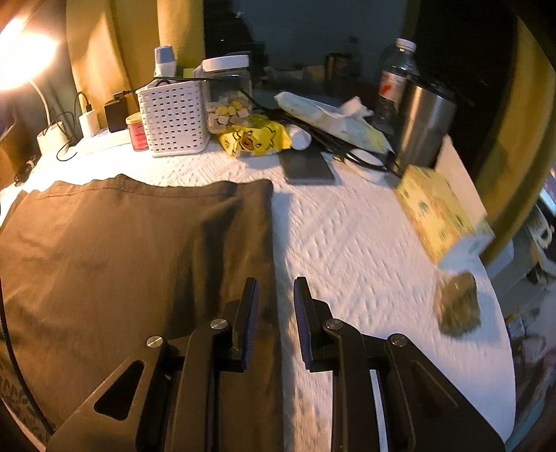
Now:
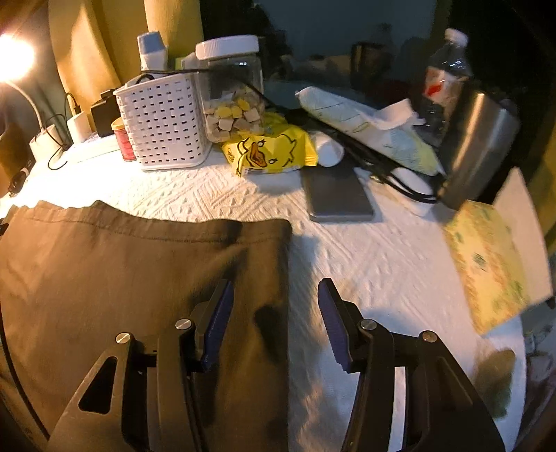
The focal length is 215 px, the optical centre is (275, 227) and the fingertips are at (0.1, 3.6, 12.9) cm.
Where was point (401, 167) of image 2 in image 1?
[357, 148]
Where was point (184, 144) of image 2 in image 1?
[191, 134]
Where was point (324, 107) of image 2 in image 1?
[294, 105]
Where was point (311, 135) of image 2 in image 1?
[287, 127]
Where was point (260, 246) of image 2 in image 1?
[251, 196]
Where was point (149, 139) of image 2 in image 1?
[162, 130]
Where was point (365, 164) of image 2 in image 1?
[328, 148]
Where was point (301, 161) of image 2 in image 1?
[279, 146]
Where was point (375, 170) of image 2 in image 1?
[336, 151]
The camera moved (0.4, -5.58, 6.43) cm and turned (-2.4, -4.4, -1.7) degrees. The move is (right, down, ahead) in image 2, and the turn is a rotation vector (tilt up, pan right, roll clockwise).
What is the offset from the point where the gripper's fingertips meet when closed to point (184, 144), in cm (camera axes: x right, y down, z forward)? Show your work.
Same point in image 1: (191, 134)
Lens distortion: too large to triangulate
Depth ≈ 21.0 cm
Right of the camera ≈ -10.0 cm
Down from the camera ≈ -9.1 cm
Offset = (right, down, depth) - fingertips = (-10.0, -9.1, 21.0) - (0.1, 3.6, 12.9) = (-10.1, -12.7, 8.1) cm
Between the fingers? no
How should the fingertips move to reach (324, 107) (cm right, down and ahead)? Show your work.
Same point in image 1: (294, 105)
Lens distortion: too large to triangulate
Depth ≈ 16.7 cm
Right of the camera ≈ 4.4 cm
Down from the camera ≈ -10.7 cm
Offset = (right, down, depth) - fingertips = (4.4, -10.7, 16.7) - (0.1, 3.6, 12.9) = (4.3, -14.3, 3.8) cm
Between the fingers? no
